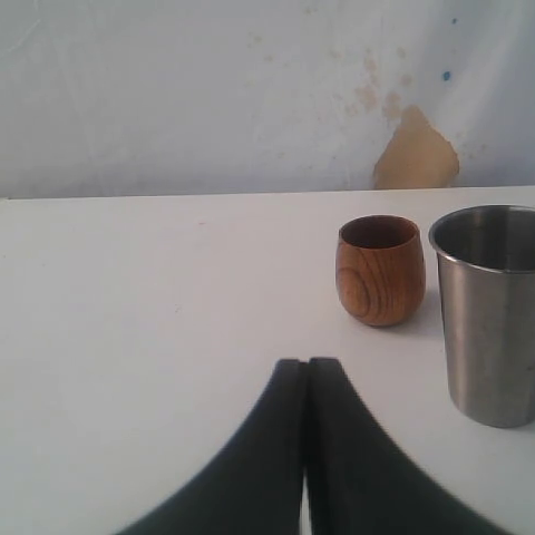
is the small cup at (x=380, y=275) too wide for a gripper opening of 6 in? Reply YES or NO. NO.
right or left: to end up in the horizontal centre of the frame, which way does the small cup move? Left.
